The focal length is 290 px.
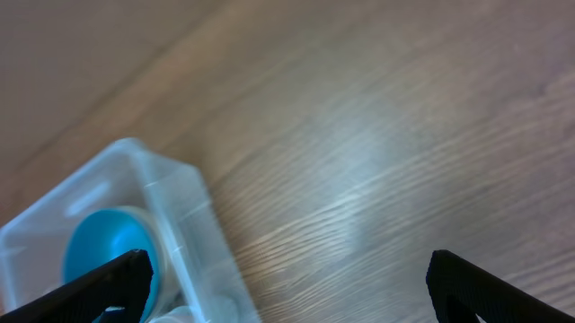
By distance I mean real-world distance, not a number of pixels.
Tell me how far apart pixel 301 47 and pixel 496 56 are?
9.91 inches

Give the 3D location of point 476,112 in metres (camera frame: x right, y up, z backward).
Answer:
(0.234, 0.058, -0.353)

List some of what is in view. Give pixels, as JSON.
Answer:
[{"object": "container", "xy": [172, 197]}, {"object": "bowl", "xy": [109, 256]}]

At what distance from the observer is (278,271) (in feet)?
1.346

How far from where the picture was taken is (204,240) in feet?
1.464

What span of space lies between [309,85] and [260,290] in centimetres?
30.3

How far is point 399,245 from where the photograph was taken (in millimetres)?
365

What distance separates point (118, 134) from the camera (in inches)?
20.98

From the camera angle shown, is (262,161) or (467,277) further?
(262,161)

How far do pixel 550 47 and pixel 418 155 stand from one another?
0.191m

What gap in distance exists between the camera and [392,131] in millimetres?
382

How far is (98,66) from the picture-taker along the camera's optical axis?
0.525 meters

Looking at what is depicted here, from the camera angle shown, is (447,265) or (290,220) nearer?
(447,265)

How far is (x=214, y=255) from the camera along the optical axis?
1.444 feet

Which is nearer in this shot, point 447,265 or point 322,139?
point 447,265

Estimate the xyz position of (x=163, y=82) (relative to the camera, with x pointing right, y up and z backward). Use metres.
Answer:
(-0.213, 0.136, -0.511)

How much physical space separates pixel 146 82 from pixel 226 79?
0.164m

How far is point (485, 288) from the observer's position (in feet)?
0.219
